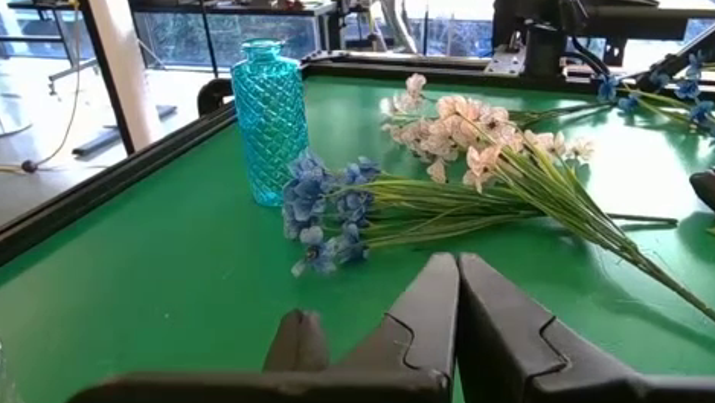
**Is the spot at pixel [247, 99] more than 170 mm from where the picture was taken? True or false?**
True.

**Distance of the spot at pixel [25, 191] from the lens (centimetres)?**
248.1 cm.

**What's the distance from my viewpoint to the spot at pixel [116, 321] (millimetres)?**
328 mm.

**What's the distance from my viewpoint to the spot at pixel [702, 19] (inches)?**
36.2 in.

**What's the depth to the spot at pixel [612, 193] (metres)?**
0.416 m.

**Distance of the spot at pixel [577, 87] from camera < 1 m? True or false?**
True.

